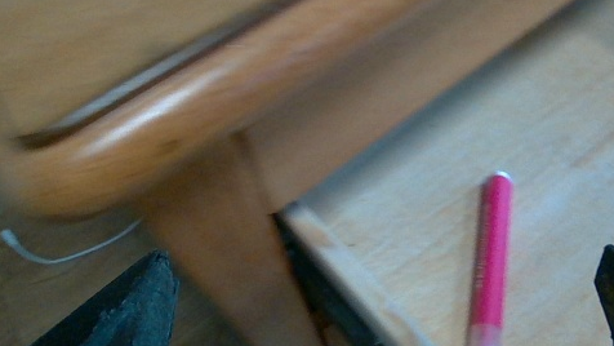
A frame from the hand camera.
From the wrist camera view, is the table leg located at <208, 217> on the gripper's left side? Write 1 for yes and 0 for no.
1

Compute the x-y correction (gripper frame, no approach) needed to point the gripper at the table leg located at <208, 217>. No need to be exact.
0.05 metres to the left / 0.03 metres down.

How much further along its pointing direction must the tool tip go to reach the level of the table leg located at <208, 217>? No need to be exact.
Approximately 0.06 metres.

